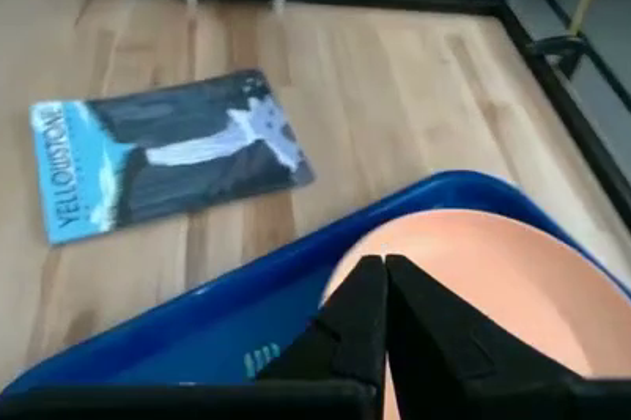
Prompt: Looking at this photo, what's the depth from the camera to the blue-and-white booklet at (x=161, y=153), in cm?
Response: 45.1

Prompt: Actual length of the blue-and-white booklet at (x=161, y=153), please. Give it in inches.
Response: 8.6

